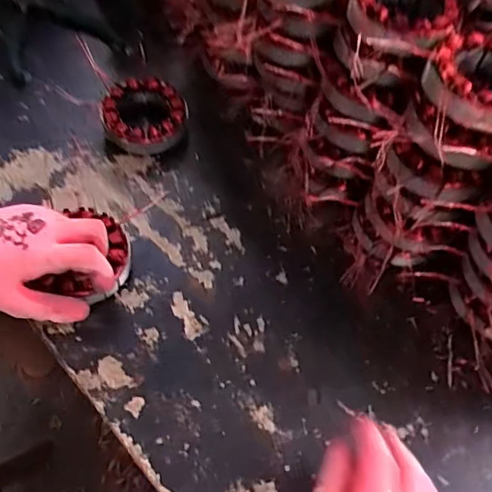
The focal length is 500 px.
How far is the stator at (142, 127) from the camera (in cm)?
54.2
